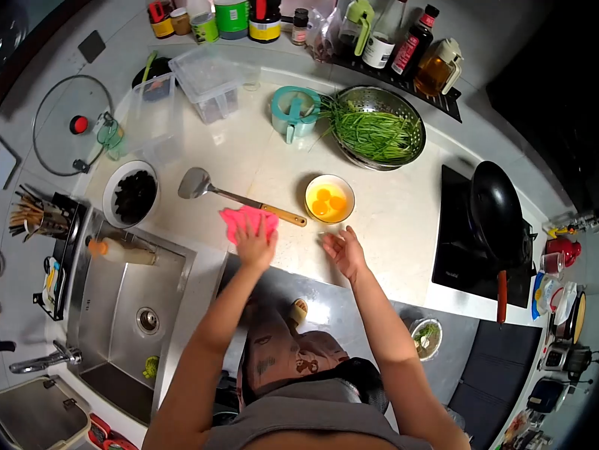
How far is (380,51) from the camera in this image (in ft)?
1.358

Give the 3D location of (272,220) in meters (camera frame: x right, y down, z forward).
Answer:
(-0.069, -0.011, 0.587)

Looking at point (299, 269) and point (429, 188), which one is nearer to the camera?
point (299, 269)

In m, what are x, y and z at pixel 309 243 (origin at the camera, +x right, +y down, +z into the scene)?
(0.026, 0.049, 0.615)

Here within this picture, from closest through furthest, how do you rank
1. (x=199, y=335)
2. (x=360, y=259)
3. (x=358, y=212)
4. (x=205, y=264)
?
1. (x=199, y=335)
2. (x=360, y=259)
3. (x=205, y=264)
4. (x=358, y=212)

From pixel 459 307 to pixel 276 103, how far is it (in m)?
0.880

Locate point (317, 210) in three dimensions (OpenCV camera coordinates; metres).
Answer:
(0.048, -0.039, 0.610)

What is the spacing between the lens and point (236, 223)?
0.585m

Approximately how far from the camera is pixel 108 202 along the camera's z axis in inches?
19.58

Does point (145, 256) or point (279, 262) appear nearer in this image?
point (279, 262)

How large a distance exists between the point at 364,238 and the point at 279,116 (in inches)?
16.31

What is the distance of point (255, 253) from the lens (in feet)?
1.744

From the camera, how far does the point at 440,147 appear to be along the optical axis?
2.437 ft

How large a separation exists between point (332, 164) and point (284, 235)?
261 millimetres

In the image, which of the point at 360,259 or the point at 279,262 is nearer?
the point at 360,259

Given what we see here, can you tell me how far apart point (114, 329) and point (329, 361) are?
824 mm

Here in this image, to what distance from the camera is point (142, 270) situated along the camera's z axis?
723 mm

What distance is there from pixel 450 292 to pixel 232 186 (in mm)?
764

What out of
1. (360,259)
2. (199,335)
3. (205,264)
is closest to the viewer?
(199,335)

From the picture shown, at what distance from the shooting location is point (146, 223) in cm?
54.5

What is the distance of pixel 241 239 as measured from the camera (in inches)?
22.41

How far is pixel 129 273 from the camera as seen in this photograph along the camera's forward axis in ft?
2.342

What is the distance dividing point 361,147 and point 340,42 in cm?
31.5
